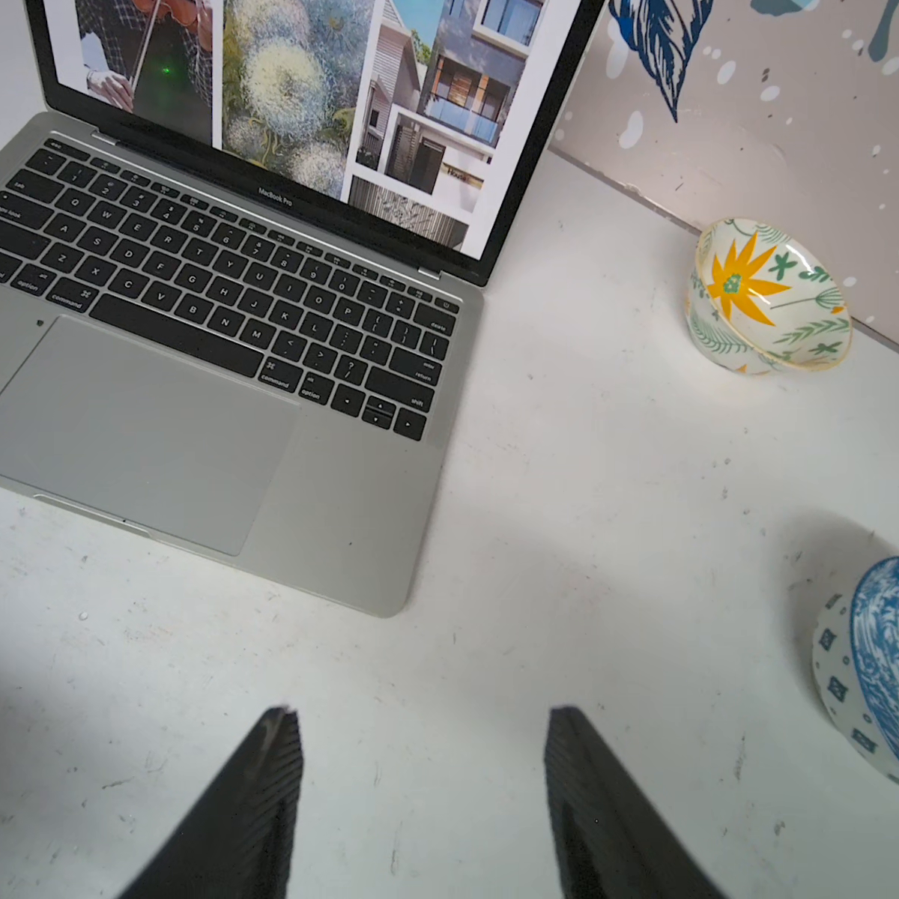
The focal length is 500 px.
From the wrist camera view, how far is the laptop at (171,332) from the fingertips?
approx. 10.4 in
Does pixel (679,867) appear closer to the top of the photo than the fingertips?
no
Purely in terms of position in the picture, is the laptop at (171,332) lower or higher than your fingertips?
higher
